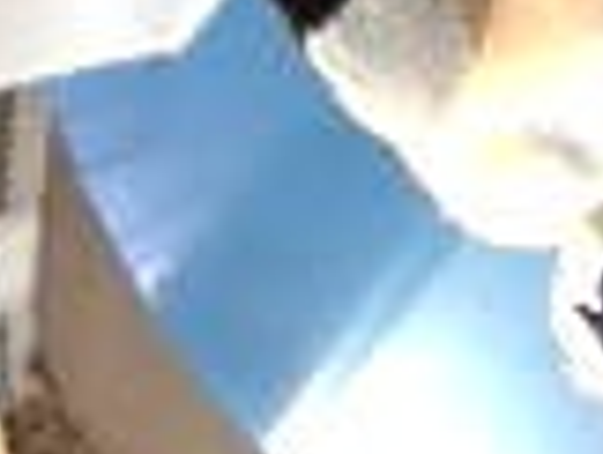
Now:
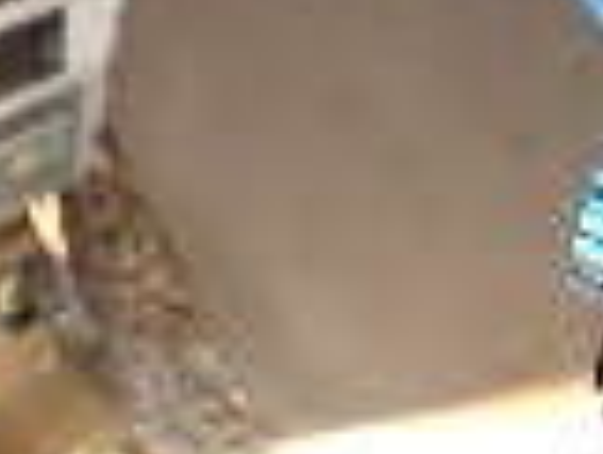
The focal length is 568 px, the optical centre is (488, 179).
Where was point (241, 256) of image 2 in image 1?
out of view
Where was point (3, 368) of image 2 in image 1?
out of view
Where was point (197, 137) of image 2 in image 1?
[124, 374]
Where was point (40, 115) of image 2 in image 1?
out of view
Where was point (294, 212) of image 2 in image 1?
[226, 453]
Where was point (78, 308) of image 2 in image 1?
out of view
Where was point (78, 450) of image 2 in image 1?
out of view
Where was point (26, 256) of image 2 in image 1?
out of view
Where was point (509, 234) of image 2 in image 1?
out of view
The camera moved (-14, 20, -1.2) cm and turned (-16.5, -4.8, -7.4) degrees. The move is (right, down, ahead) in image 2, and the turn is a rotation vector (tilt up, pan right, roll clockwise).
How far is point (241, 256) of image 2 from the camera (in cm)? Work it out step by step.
In image 1: out of view, so can't triangulate
Depth ≈ 291.9 cm
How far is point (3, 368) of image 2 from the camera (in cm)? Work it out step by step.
In image 1: out of view, so can't triangulate
Depth ≈ 484.9 cm
